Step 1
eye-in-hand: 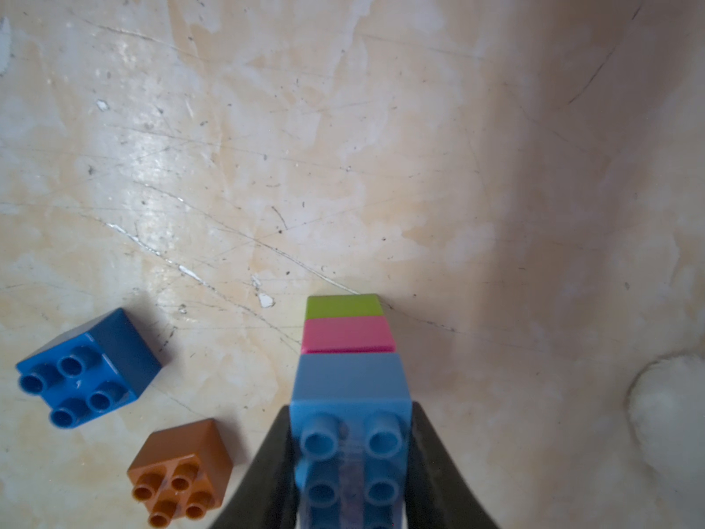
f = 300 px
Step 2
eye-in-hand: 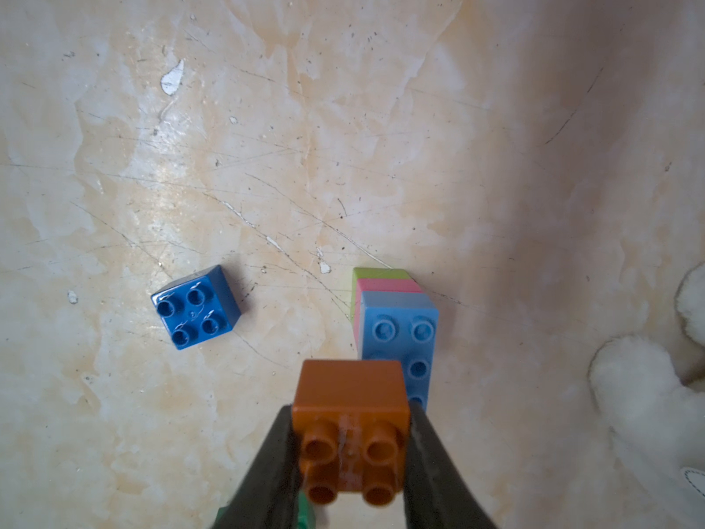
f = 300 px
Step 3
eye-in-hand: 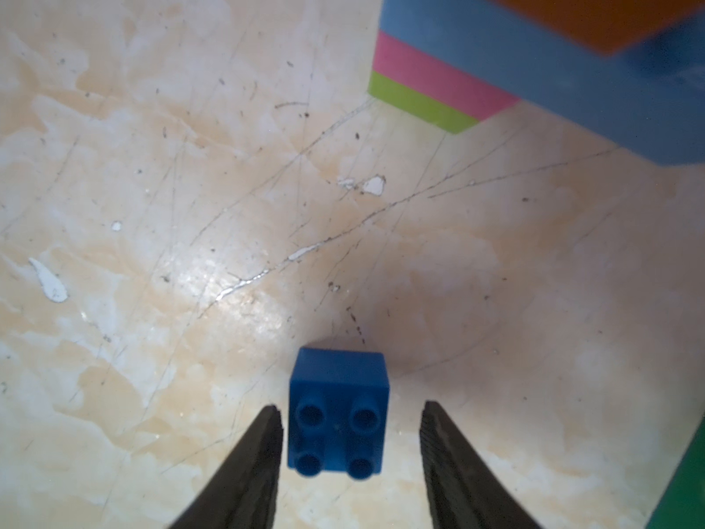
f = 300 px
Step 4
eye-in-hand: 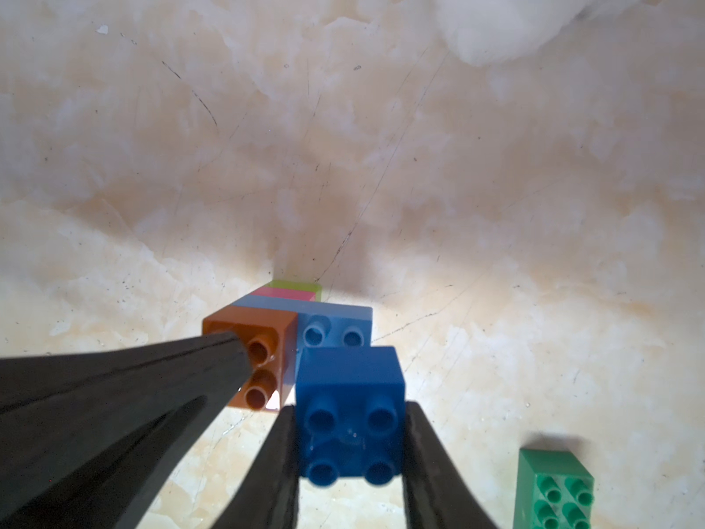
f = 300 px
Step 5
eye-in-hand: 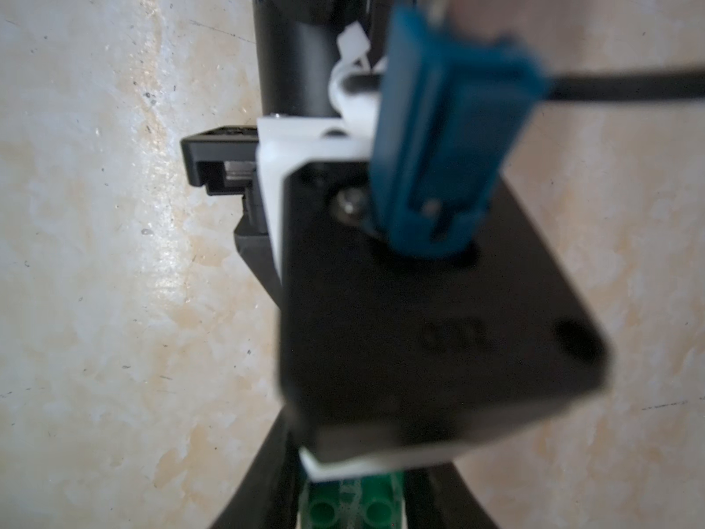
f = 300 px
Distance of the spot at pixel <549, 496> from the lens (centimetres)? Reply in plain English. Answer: The camera depth at the spot at pixel <549, 496> is 25.5 centimeters.
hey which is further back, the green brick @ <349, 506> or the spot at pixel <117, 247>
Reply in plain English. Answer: From the camera's viewpoint, the farther of the green brick @ <349, 506> and the spot at pixel <117, 247> is the spot at pixel <117, 247>.
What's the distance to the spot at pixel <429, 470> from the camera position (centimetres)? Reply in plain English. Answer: The spot at pixel <429, 470> is at a depth of 6.9 centimeters.
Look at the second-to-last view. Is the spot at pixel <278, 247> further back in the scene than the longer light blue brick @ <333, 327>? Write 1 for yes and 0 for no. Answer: 1
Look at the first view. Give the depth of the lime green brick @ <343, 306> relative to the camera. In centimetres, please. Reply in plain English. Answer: The range from the camera to the lime green brick @ <343, 306> is 12.3 centimeters.
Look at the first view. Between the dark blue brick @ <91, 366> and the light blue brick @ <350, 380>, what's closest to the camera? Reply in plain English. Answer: Of the dark blue brick @ <91, 366> and the light blue brick @ <350, 380>, the one in front from the camera's view is the light blue brick.
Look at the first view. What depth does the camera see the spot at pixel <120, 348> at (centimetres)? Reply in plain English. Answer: The distance between the camera and the spot at pixel <120, 348> comes out to 11.8 centimeters.
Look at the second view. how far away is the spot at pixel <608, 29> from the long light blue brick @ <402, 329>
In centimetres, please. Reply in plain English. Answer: Taking depth into account, the long light blue brick @ <402, 329> and the spot at pixel <608, 29> are 19.2 centimeters apart.
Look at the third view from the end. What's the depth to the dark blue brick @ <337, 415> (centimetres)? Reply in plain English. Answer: The dark blue brick @ <337, 415> appears at a camera distance of 9.4 centimeters.
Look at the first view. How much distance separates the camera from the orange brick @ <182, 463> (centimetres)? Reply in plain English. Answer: The orange brick @ <182, 463> lies at roughly 13.0 centimeters from the camera.
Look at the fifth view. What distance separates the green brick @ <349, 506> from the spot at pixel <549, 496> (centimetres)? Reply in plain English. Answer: From the green brick @ <349, 506> to the spot at pixel <549, 496> it is 26.2 centimeters.
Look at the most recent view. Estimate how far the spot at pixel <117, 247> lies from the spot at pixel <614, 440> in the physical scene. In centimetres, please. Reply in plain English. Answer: As the crow flies, the spot at pixel <614, 440> to the spot at pixel <117, 247> is 38.4 centimeters.
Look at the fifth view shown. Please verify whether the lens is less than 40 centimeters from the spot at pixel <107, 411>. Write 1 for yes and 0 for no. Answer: 1
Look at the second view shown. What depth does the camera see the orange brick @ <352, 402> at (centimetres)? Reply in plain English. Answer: In camera coordinates, the orange brick @ <352, 402> has a depth of 8.4 centimeters.
